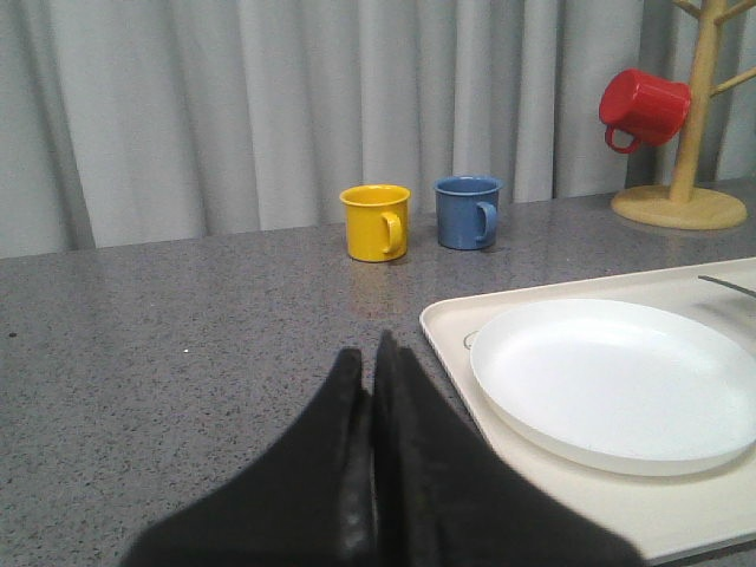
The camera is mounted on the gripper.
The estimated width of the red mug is 100 millimeters.
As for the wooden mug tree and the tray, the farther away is the wooden mug tree.
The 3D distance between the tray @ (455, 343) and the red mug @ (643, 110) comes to 387 millimeters.
